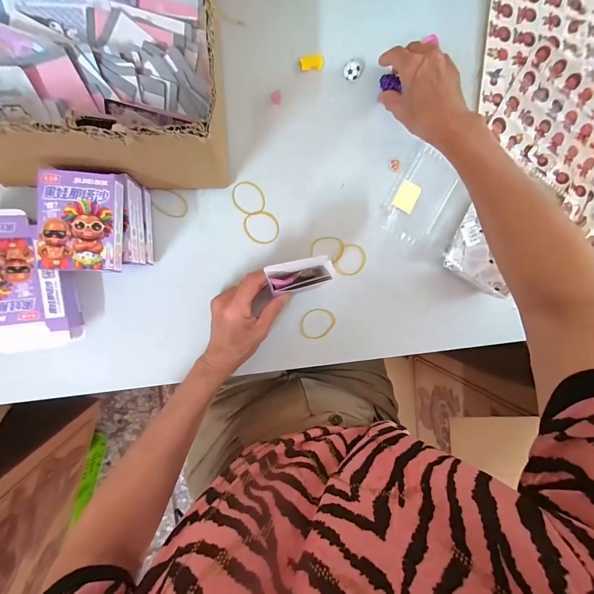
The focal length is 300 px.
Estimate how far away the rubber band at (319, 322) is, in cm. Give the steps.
Edges: (299, 323), (335, 323)
Real size ~ 5.0 cm
Size in pixels = 335 - 299 = 36 px
Distance from the camera = focal length * real size / size in pixels = 300 * 5.0 / 36 = 41.7 cm
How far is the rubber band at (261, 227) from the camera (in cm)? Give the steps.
Edges: (243, 227), (279, 227)
Real size ~ 4.8 cm
Size in pixels = 279 - 243 = 36 px
Distance from the camera = focal length * real size / size in pixels = 300 * 4.8 / 36 = 40.0 cm
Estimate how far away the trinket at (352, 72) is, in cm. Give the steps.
Edges: (351, 59), (351, 81)
Real size ~ 2.8 cm
Size in pixels = 81 - 59 = 22 px
Distance from the camera = focal length * real size / size in pixels = 300 * 2.8 / 22 = 38.2 cm
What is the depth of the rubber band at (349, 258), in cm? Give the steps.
Edges: (333, 261), (366, 261)
Real size ~ 4.5 cm
Size in pixels = 366 - 333 = 33 px
Distance from the camera = focal length * real size / size in pixels = 300 * 4.5 / 33 = 40.9 cm
